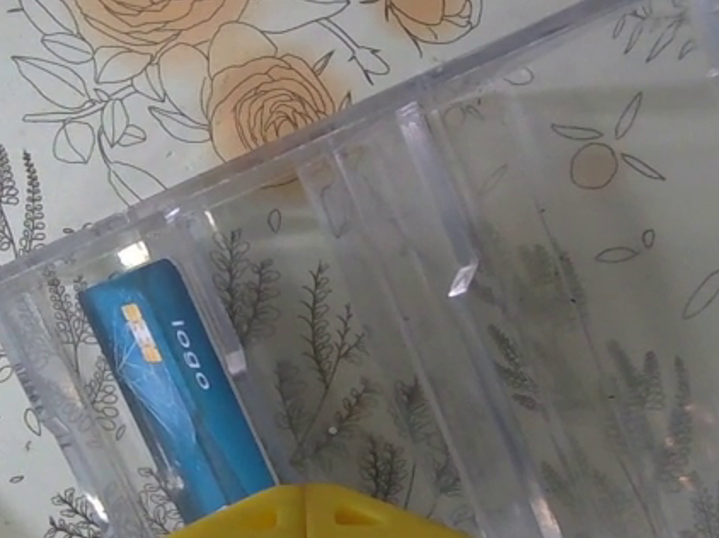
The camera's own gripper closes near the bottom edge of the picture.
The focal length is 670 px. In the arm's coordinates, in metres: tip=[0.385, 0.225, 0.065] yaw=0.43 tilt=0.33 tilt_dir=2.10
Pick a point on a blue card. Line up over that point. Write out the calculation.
Blue card: at (181, 402)
Going straight down, the gripper lands at: (309, 403)
Gap right in the picture ≈ -0.019 m
Gap up in the picture ≈ 0.014 m
Picture right, in the arm's axes = (cos(yaw), sin(yaw)) = (cos(0.43), sin(0.43)) = (0.909, 0.417)
Picture up, in the arm's axes = (-sin(yaw), cos(yaw)) = (-0.417, 0.909)
Move = gap right * picture right + gap up * picture up = -0.019 * (0.909, 0.417) + 0.014 * (-0.417, 0.909) = (-0.023, 0.005) m
New position = tip + move = (0.385, 0.225) + (-0.023, 0.005) = (0.362, 0.230) m
Distance to move = sqrt((-0.023)^2 + 0.005^2) = 0.024 m
Lined up before the move (within 0.02 m)? 0.024 >= 0.02, so no
